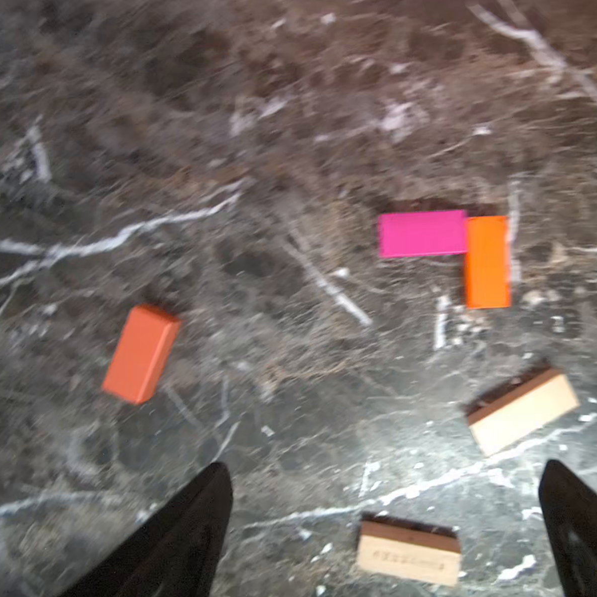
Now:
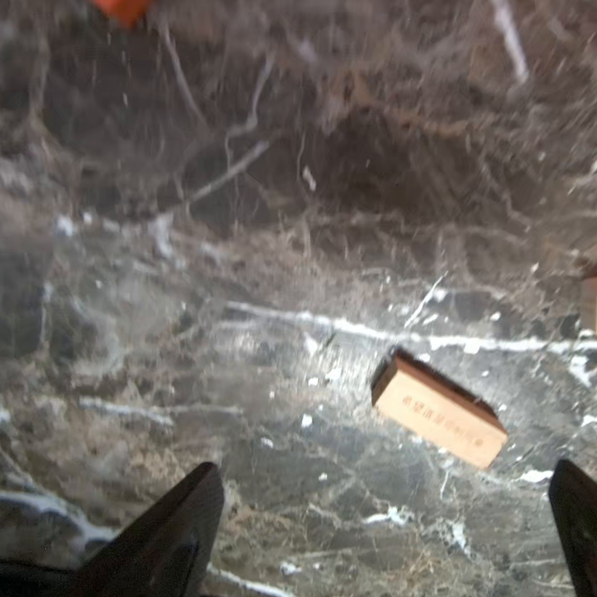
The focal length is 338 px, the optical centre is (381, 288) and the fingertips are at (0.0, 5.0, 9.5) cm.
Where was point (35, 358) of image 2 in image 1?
out of view
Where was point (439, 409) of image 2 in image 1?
[401, 552]
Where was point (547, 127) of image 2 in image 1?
[395, 340]
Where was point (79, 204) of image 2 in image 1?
[148, 499]
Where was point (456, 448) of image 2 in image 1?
[427, 576]
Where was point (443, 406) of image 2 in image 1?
[404, 548]
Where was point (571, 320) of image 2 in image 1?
[473, 446]
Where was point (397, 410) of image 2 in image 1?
[371, 563]
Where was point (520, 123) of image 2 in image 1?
[377, 346]
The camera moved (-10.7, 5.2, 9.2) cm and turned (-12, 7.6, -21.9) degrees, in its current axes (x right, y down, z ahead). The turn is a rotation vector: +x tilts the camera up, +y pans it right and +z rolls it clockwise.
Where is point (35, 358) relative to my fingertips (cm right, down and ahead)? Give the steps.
Same point in image 1: out of view, so can't triangulate
Estimated depth ~ 17.1 cm
Right of the camera ~ -17.6 cm
Down from the camera ~ 3.3 cm
From the fingertips = (right, down, depth) - fingertips = (-17.6, 3.3, 17.1) - (0.0, 5.0, 9.5) = (-17.6, -1.7, 7.6) cm
Between the fingers? no
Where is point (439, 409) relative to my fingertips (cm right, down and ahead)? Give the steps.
Same point in image 1: (401, 552)
Lens distortion: small
Corrected for the turn = (401, 552) rotated by (12, -7.6, 21.9) degrees = (280, 440)
Disparity in x = 280 - 439 = -159 px
Pixels from centre = 280 - 381 = -101 px
Depth = (focal length * move right - pixels from centre * move ahead) / disparity = (338 * (-10.7) - (-101) * 9.2) / (-159) = (-3616.6 - (-929.2)) / (-159) = -2687.4 / (-159) = 16.9 cm
Right of the camera ~ 2.9 cm
Down from the camera ~ 5.7 cm
From the fingertips = (right, down, depth) - fingertips = (2.9, 5.7, 16.9) - (0.0, 5.0, 9.5) = (2.9, 0.7, 7.4) cm
Between the fingers? no
